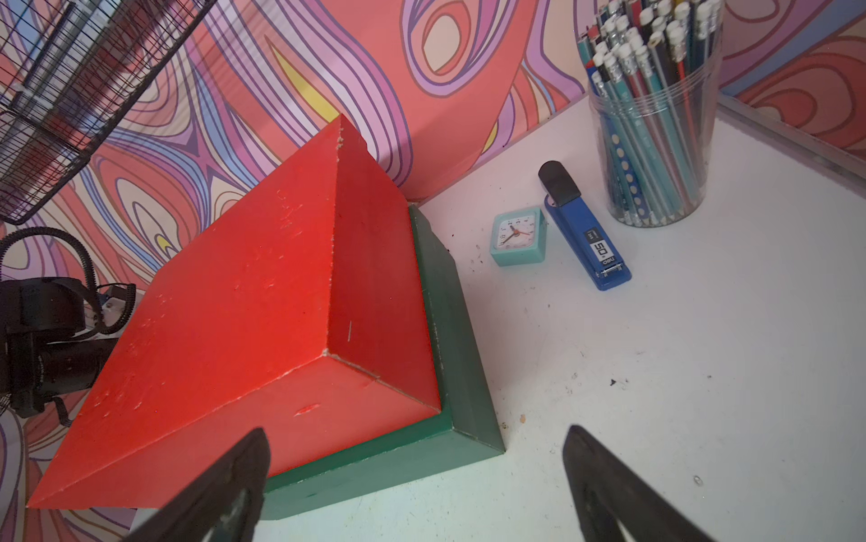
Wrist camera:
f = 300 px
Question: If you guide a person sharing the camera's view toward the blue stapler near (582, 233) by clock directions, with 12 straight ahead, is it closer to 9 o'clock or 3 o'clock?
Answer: 3 o'clock

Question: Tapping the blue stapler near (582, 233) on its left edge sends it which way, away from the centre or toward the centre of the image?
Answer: Away from the centre

